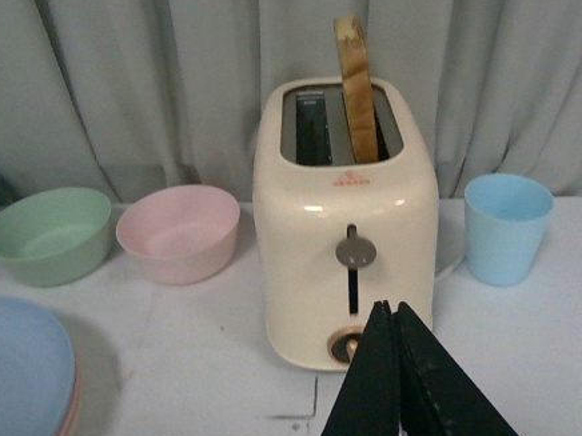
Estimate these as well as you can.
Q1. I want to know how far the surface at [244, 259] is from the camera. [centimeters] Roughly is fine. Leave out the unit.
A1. 53

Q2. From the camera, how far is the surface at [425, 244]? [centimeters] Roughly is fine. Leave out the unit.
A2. 35

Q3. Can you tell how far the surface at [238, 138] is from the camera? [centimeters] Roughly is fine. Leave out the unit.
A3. 53

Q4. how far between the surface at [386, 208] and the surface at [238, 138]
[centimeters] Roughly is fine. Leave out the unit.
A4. 25

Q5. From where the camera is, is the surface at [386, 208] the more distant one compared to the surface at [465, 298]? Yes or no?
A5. No.

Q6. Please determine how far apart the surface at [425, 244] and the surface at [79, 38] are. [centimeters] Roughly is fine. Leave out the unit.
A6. 36

